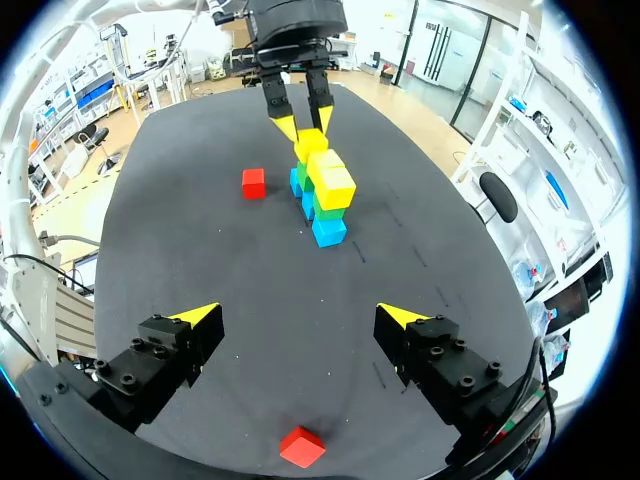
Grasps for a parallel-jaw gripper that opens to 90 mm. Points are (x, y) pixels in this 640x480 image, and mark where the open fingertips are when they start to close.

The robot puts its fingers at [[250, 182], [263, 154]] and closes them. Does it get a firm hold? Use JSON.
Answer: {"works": false, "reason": "finger_hits_object"}

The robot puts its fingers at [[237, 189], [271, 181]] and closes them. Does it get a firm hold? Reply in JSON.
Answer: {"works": false, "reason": "blocked"}

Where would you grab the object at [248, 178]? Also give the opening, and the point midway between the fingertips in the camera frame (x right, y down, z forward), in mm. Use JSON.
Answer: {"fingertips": [[245, 201], [266, 177]], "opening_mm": 53, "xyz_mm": [-71, -63, 290]}

